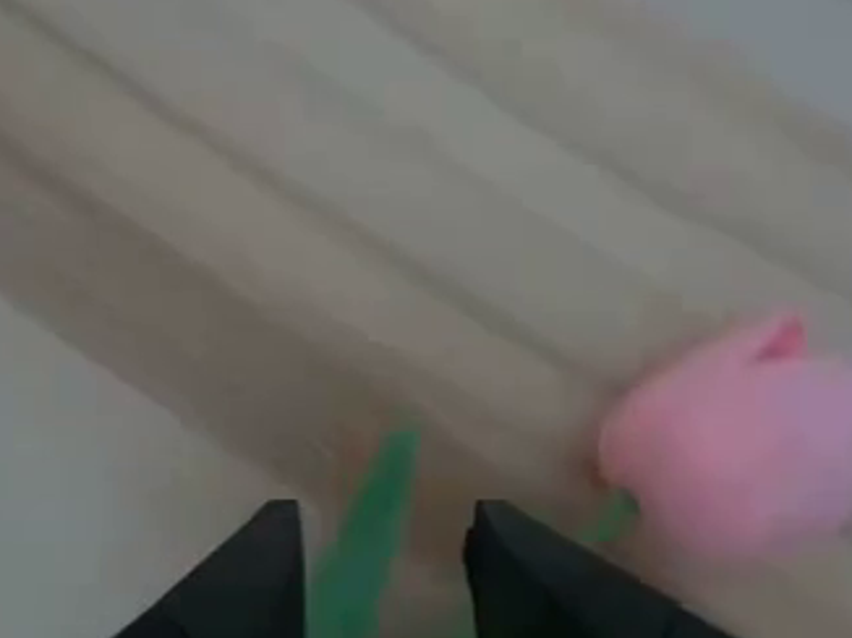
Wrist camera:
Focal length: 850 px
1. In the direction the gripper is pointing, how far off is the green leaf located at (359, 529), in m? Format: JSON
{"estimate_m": 0.04}
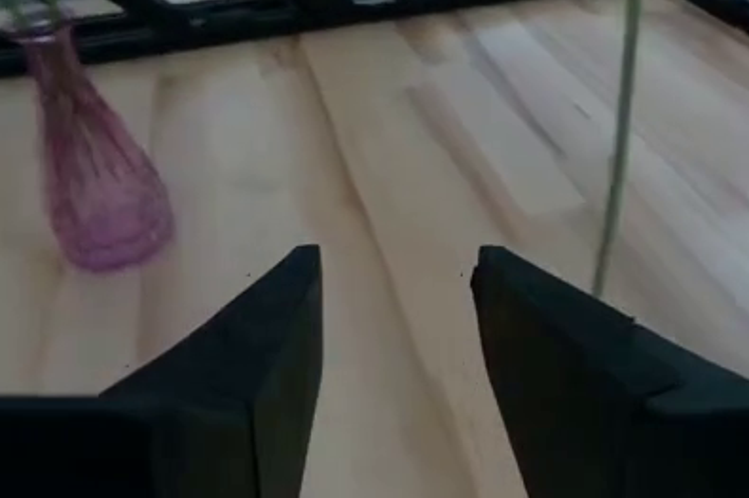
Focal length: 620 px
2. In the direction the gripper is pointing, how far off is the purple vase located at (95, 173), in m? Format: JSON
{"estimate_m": 0.21}
